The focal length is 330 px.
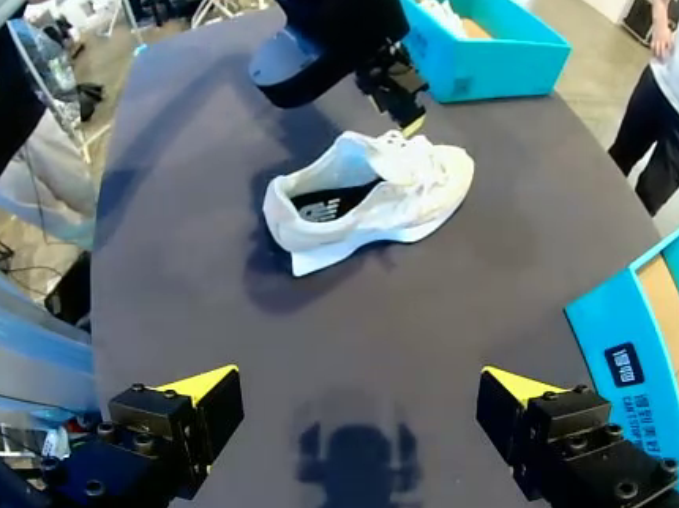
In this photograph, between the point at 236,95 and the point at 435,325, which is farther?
the point at 236,95

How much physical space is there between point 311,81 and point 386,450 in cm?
35.7

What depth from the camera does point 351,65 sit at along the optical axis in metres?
0.198

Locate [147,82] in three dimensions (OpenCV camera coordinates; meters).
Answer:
(-0.470, -0.408, 0.627)

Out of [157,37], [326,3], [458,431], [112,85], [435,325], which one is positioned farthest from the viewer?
[157,37]

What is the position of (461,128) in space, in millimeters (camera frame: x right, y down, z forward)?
(209, -218, 516)

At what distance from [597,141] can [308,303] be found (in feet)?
2.174

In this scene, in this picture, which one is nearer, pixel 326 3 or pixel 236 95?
pixel 326 3

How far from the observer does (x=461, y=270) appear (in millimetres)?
406

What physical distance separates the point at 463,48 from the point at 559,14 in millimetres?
3917

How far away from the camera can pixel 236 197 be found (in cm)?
46.3

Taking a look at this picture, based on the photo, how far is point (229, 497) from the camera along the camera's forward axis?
0.292 m

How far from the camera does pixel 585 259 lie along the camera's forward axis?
1.329ft

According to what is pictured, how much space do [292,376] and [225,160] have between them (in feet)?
1.134

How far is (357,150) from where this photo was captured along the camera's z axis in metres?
0.366

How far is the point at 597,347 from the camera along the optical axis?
12.31 inches

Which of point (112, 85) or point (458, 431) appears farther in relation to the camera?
point (112, 85)

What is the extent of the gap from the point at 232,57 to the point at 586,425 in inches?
32.32

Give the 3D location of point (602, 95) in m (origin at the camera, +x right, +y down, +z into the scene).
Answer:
(2.037, -1.259, 1.770)

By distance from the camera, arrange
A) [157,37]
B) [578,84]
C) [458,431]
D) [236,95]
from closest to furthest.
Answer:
[458,431] < [236,95] < [578,84] < [157,37]

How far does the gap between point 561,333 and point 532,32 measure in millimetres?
638

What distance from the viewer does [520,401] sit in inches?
3.21

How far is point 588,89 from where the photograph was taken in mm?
1790
